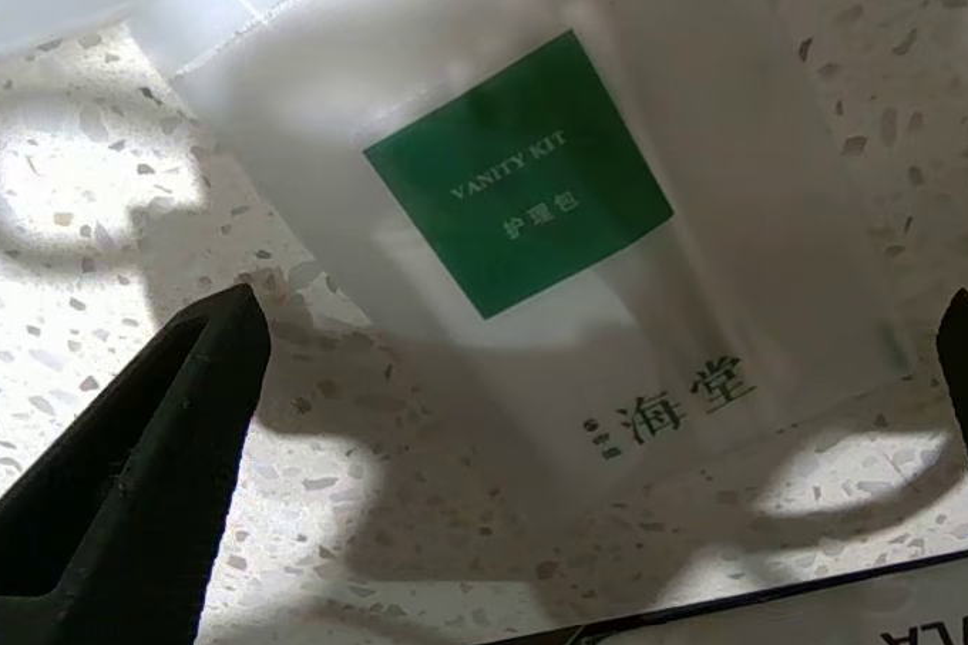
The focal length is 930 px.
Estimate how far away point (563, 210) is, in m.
0.123
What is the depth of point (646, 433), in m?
0.147
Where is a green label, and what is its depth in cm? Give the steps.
Pixel: (520, 180)
Opposite edges: (425, 239), (623, 123)
Apparent size = sqrt((623 - 425)**2 + (239 - 123)**2) = 229 px
True size ~ 3.0 cm
Distance = focal length * true size / apparent size = 930 * 3.0 / 229 = 12.2 cm
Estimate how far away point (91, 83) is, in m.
0.112
